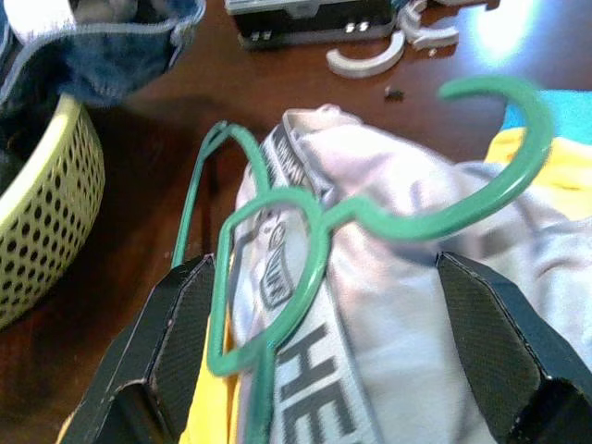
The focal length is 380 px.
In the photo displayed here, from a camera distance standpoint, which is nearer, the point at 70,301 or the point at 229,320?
the point at 229,320

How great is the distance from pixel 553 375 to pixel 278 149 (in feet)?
0.50

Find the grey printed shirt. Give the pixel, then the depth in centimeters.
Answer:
[407,296], 10.8 centimeters

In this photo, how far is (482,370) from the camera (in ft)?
0.28

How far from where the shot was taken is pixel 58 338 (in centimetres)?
25.5

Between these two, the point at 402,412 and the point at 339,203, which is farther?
the point at 339,203

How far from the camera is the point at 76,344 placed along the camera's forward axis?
0.25 meters

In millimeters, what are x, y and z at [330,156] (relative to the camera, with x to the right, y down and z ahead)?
(15, -26, 161)

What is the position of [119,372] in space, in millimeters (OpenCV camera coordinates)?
(-30, 27, 65)

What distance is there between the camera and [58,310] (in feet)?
0.87

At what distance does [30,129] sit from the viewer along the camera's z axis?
0.754ft

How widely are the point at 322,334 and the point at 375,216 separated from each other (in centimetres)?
3.8

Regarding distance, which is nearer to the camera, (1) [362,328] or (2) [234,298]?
(1) [362,328]

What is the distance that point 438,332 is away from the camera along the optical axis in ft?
0.33

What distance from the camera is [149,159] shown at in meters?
0.32

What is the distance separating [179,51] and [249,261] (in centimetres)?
14.7

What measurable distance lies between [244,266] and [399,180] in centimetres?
7.3

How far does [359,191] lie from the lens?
0.461ft
